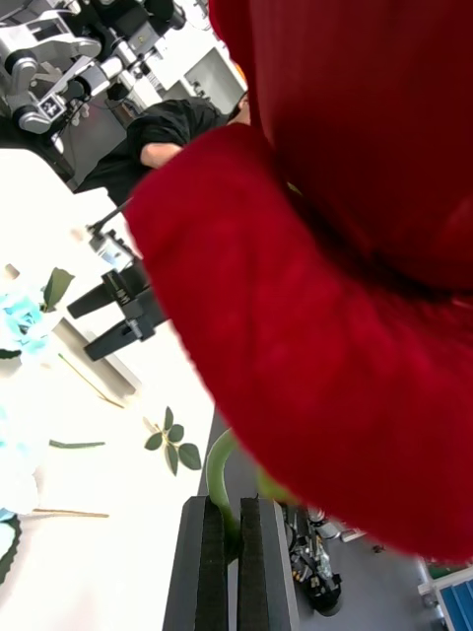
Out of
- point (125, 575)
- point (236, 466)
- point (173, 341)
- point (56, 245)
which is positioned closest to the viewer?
point (125, 575)

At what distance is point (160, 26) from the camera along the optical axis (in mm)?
1739

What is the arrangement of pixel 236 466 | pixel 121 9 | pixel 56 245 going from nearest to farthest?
pixel 56 245, pixel 121 9, pixel 236 466

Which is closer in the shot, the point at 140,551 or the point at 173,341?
the point at 140,551

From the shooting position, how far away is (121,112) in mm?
4587

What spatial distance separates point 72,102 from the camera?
168.6cm

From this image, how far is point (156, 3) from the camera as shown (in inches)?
66.10

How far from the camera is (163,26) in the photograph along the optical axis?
1739mm

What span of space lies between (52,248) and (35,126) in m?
1.663

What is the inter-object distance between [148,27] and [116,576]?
2081 mm

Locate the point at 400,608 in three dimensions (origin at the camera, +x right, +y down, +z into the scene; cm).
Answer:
(143.4, 253.3, 329.8)

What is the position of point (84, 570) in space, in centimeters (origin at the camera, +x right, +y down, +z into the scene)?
(-17.4, 29.6, 44.3)

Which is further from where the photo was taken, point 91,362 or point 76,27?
point 76,27

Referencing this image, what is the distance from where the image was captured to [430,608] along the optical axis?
154.98 inches

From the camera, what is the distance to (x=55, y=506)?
1.502 feet

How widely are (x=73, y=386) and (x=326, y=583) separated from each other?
2189 millimetres

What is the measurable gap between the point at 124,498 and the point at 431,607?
490.1 cm

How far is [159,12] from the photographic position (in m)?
1.696

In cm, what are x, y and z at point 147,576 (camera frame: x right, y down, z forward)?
(-11.6, 34.7, 50.9)

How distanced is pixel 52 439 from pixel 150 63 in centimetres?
262.3

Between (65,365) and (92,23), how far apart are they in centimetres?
186.9

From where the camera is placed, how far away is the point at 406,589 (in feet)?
12.123

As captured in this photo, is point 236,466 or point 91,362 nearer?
point 91,362
